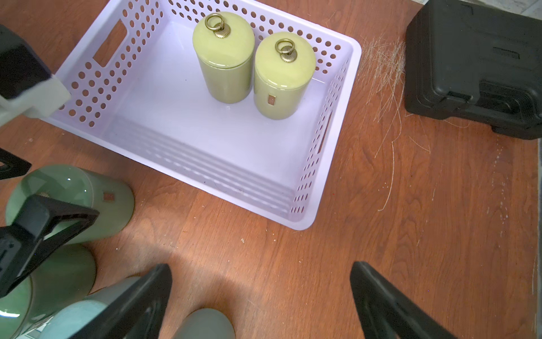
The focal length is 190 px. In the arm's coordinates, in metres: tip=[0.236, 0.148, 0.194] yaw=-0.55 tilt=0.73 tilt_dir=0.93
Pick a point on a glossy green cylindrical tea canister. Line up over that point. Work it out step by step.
Glossy green cylindrical tea canister: pixel (117, 205)
Spot straight below the gripper: (252, 241)
Error right in the image ≈ -0.170 m
Error up in the image ≈ 0.041 m
Image right, in the arm's axes = (cos(yaw), sin(yaw)) = (cos(-0.55), sin(-0.55)) = (0.853, -0.523)
Image up, in the arm's axes = (-sin(yaw), cos(yaw)) = (0.523, 0.853)
Move = error right × image right + error up × image up = -0.170 × (0.853, -0.523) + 0.041 × (0.523, 0.853) = (-0.124, 0.124) m
Goal = tip + move = (0.236, 0.148) + (-0.124, 0.124) = (0.112, 0.272) m
Length of the move = √((-0.124)² + 0.124²) = 0.175 m
Lined up to begin with (within 0.02 m)? 0.175 ≥ 0.02, so no
